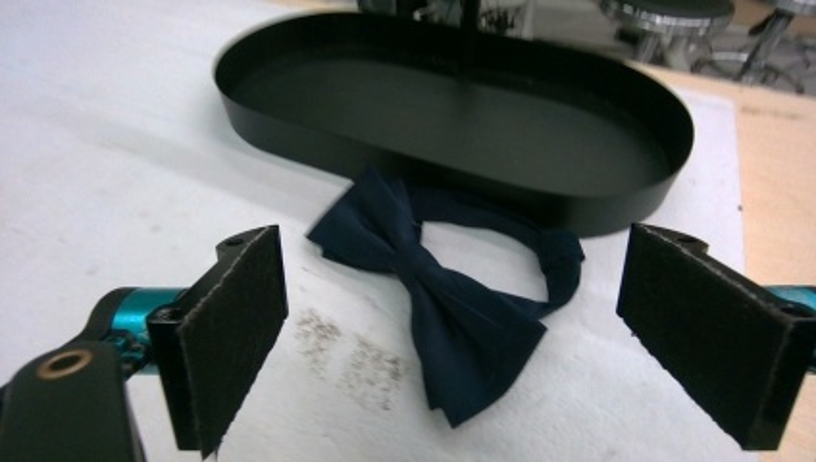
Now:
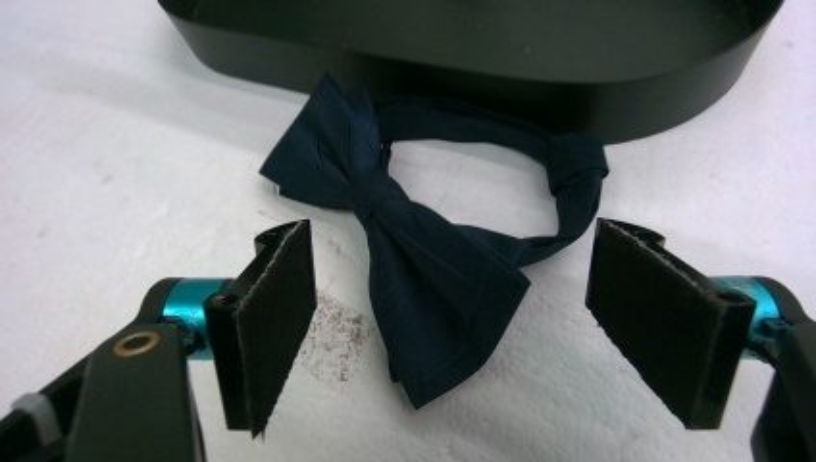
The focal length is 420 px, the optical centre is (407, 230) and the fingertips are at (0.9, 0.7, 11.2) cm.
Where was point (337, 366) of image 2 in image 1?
[380, 398]
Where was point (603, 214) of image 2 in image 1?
[579, 290]
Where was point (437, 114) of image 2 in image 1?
[456, 204]
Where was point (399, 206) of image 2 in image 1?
[440, 272]
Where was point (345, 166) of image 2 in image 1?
[391, 238]
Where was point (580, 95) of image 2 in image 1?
[557, 201]
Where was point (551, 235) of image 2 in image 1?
[546, 302]
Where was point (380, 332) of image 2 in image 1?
[421, 370]
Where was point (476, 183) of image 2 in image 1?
[482, 260]
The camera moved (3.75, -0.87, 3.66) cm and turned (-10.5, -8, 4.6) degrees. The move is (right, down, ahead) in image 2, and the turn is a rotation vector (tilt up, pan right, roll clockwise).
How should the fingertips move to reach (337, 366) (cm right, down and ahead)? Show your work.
Same point in image 1: (380, 398)
Lens distortion: small
With the camera's turn undone = (380, 398) rotated by (10.5, 8, -4.6) degrees = (449, 313)
Disparity in x = 449 - 337 = 112 px
Pixels from centre = 449 - 407 = 42 px
Depth = (focal length * move right - pixels from centre * move ahead) / disparity = (420 * 3.75 - 42 * 3.66) / 112 = (1575 - 153.72) / 112 = 1421.28 / 112 = 12.7 cm
Right of the camera = (x - centre x) * depth / focal length = (337 - 407) * 12.7 / 420 = -2.1 cm
Down from the camera = (y - centre y) * depth / focal length = (366 - 230) * 12.7 / 420 = 4.1 cm
Offset = (right, down, depth) - fingertips = (-2.1, 4.1, 12.7) - (0.9, 0.7, 11.2) = (-3.0, 3.4, 1.5) cm
Is that point where the fingertips would close? no
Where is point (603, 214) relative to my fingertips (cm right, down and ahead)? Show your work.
Same point in image 1: (579, 290)
Lens distortion: small
With the camera's turn undone = (579, 290) rotated by (10.5, 8, -4.6) degrees = (652, 197)
Disparity in x = 652 - 603 = 49 px
Pixels from centre = 652 - 407 = 245 px
Depth = (focal length * move right - pixels from centre * move ahead) / disparity = (420 * 3.75 - 245 * 3.66) / 49 = (1575 - 896.7) / 49 = 678.3 / 49 = 13.8 cm
Right of the camera = (x - centre x) * depth / focal length = (603 - 407) * 13.8 / 420 = 6.4 cm
Down from the camera = (y - centre y) * depth / focal length = (214 - 230) * 13.8 / 420 = -0.5 cm
Offset = (right, down, depth) - fingertips = (6.4, -0.5, 13.8) - (0.9, 0.7, 11.2) = (5.5, -1.2, 2.6) cm
Is that point where the fingertips would close? no
